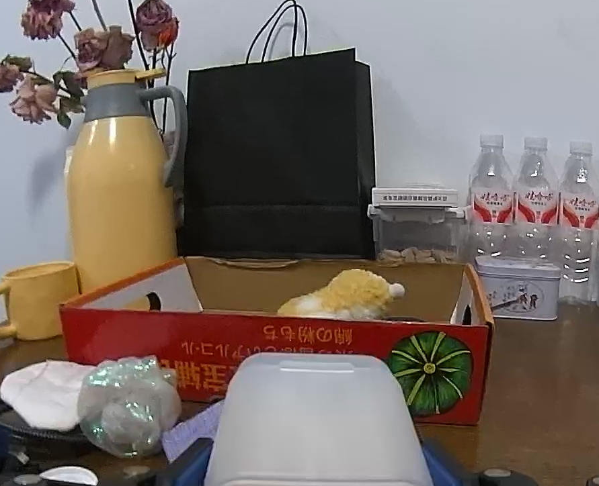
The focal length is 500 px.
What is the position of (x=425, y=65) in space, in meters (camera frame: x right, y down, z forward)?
(0.176, -0.262, 0.677)

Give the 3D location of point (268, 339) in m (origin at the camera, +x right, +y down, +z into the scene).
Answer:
(-0.020, 0.063, 0.323)

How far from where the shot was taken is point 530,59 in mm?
628

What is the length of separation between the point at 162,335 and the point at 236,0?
2.034ft

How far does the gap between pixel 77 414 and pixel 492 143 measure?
582mm

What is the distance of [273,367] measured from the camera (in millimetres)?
139

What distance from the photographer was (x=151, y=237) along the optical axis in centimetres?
59.2

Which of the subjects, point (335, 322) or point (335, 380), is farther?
point (335, 322)

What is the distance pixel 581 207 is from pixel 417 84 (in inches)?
11.23

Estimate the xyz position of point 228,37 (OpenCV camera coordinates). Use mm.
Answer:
(-115, -339, 763)

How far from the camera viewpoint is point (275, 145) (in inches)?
25.59

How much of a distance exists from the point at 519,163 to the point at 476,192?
0.09 meters

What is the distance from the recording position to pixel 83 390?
27.0 centimetres

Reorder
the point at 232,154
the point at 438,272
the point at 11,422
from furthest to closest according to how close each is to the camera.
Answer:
1. the point at 232,154
2. the point at 438,272
3. the point at 11,422

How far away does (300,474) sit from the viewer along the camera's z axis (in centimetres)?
9.3

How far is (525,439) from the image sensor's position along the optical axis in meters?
0.28

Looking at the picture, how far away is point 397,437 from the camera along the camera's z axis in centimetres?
10.7

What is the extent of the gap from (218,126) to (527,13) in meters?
0.47

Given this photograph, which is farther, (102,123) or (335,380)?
(102,123)

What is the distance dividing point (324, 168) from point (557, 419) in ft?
1.37

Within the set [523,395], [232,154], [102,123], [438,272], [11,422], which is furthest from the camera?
[232,154]

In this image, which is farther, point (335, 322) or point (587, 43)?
point (587, 43)

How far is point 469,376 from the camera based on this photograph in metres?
0.29
